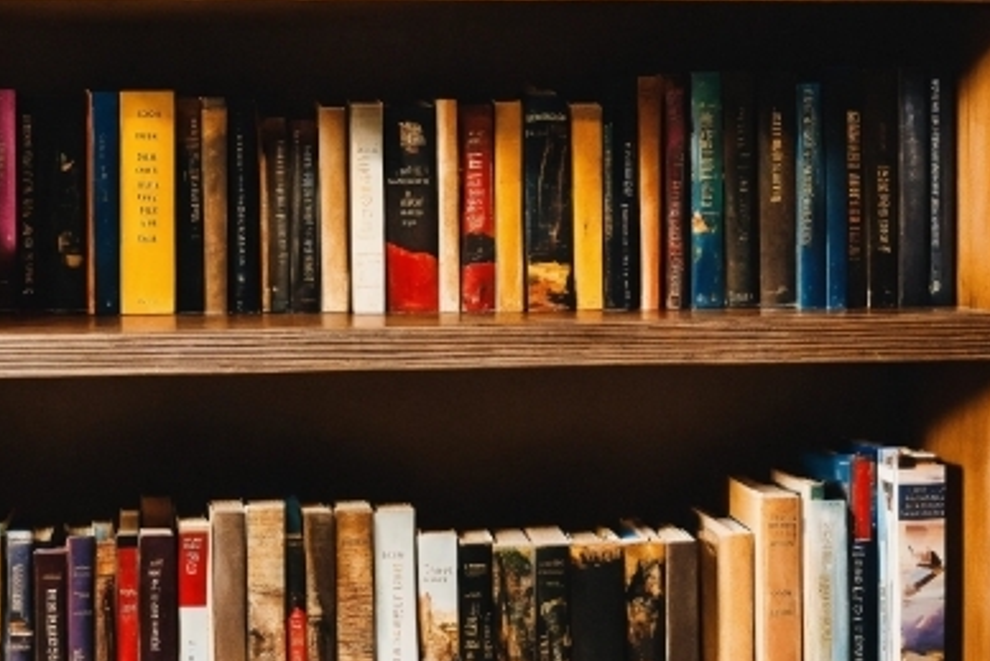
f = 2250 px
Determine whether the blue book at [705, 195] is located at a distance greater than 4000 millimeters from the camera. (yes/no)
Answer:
No.
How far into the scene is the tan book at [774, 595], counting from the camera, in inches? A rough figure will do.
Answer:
84 inches.
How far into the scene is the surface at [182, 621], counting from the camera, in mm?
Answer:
2117 millimeters.
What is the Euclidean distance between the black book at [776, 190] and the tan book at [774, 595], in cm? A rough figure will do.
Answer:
39 centimeters.
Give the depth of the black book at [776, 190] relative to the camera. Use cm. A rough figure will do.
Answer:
218 centimeters.
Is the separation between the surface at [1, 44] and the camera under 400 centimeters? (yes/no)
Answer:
Yes.
